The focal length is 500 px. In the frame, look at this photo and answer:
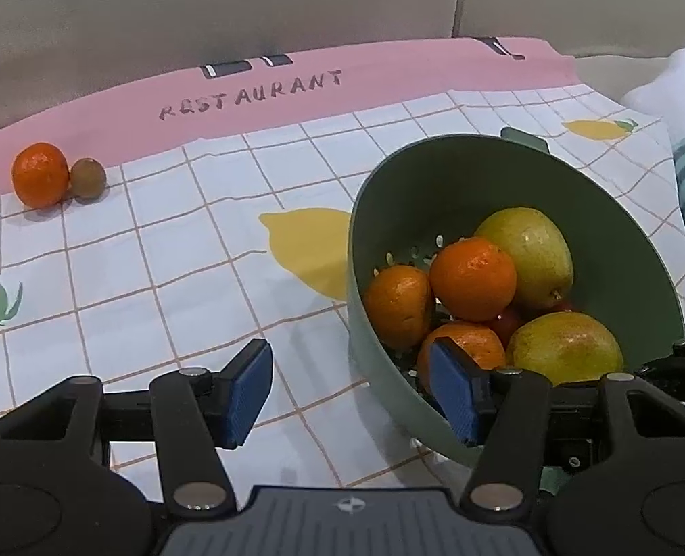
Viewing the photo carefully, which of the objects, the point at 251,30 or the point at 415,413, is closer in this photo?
the point at 415,413

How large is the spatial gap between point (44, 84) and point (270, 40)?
0.224 metres

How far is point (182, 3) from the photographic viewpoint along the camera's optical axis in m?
0.393

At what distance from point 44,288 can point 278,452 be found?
0.561 feet

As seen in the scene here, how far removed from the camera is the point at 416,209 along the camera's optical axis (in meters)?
0.302

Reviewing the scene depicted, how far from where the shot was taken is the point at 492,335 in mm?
261

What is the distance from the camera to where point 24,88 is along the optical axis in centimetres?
36.6

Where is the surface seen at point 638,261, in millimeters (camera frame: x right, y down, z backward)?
(181, -6, -272)

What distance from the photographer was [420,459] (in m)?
0.243

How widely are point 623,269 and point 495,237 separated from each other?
0.090m

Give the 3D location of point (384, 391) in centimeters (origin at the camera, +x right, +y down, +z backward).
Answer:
(1.8, 4.9, -21.2)

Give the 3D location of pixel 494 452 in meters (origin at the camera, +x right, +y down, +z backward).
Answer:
(0.023, 0.027, -0.071)

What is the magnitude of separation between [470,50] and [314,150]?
10.13 inches

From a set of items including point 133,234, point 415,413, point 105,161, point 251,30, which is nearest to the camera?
point 415,413

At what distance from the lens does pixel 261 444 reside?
24.1cm

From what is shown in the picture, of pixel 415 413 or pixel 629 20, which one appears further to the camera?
pixel 629 20

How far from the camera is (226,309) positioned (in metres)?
0.281

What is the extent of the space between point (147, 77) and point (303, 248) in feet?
0.827

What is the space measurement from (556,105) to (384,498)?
527mm

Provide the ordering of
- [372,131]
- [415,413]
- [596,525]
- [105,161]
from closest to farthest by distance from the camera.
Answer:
1. [596,525]
2. [415,413]
3. [105,161]
4. [372,131]

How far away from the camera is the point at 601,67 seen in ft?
2.042

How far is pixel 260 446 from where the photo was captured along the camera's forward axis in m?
0.239

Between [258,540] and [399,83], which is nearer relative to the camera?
[258,540]
